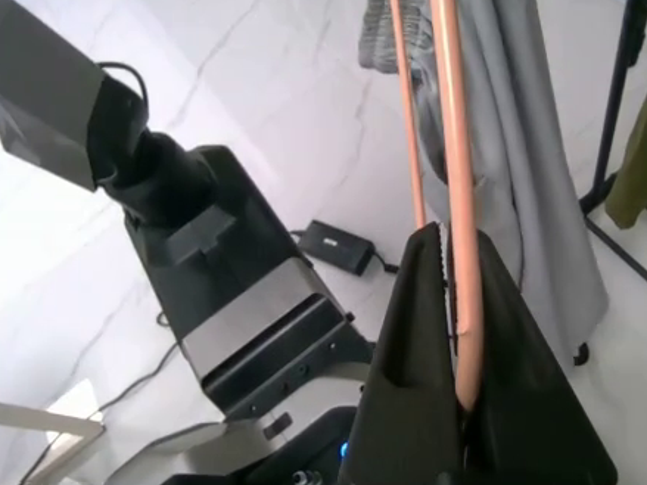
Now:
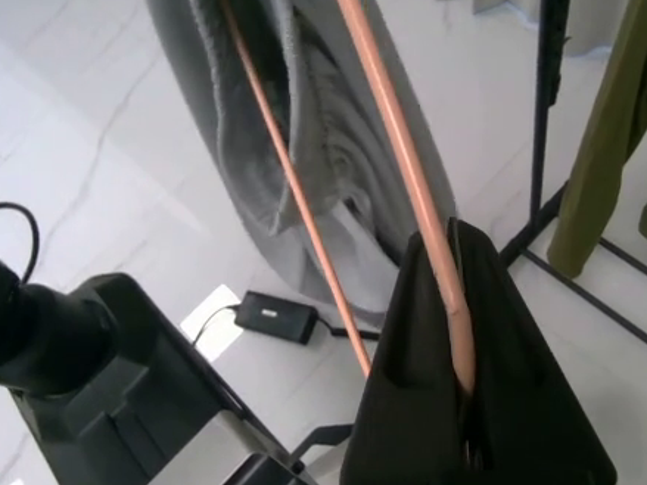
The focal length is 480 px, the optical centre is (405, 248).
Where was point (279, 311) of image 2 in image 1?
[339, 242]
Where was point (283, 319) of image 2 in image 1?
[343, 249]
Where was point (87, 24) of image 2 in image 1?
out of view
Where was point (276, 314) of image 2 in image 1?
[336, 244]
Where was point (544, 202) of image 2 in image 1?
[609, 174]
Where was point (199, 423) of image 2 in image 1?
[272, 265]
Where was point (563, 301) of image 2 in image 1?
[613, 268]
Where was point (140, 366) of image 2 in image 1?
[230, 216]
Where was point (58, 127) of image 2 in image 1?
[164, 57]
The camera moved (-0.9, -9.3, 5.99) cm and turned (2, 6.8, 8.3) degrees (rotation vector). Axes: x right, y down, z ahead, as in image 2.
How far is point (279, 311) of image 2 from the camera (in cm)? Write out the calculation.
Match in image 1: (339, 242)
Lens distortion: small
Without the rotation = (339, 242) rotated by (-2, -6.8, -8.3) degrees = (281, 273)
Disparity in y = 273 - 311 = -38 px
Pixels from centre = 273 - 248 = 25 px
Depth = (focal length * move down - pixels from centre * move ahead) / disparity = (480 * (-9.3) - 25 * 5.99) / (-38) = (-4464 - 149.75) / (-38) = -4613.75 / (-38) = 121.4 cm
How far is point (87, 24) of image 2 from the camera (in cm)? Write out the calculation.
Match in image 1: out of view, so can't triangulate
Depth by eye ~ 191.6 cm
